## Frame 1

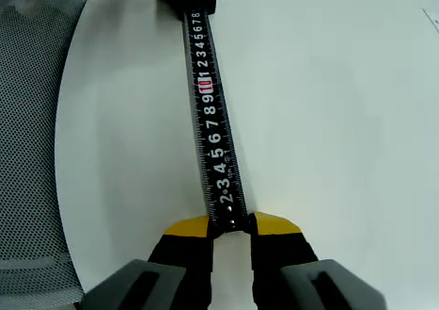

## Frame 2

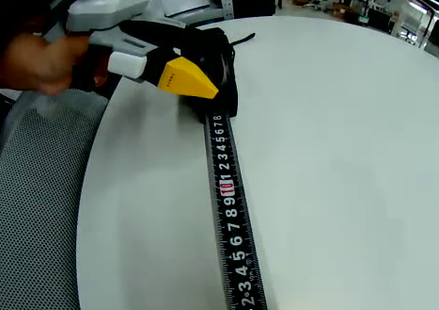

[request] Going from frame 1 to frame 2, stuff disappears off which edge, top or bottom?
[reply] bottom
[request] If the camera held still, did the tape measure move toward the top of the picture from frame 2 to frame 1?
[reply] yes
